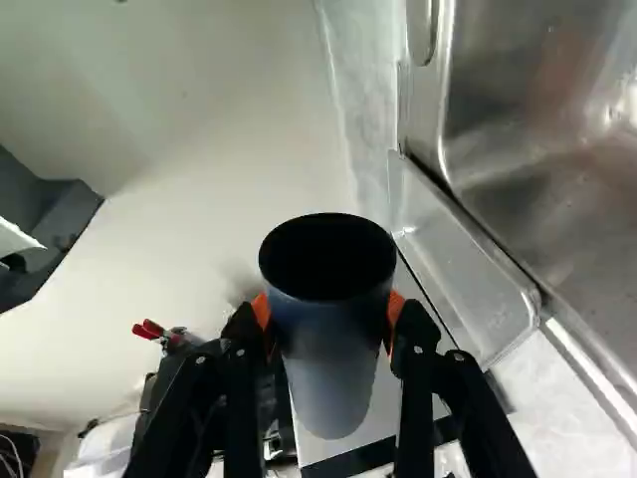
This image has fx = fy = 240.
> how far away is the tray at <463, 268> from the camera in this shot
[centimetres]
34.8 centimetres
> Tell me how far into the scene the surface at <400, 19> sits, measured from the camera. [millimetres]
295 millimetres
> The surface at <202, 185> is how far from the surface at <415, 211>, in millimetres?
401 millimetres
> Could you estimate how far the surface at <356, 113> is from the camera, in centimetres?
38.4 centimetres
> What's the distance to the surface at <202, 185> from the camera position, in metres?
0.436 metres
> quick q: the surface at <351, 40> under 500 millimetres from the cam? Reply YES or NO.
YES
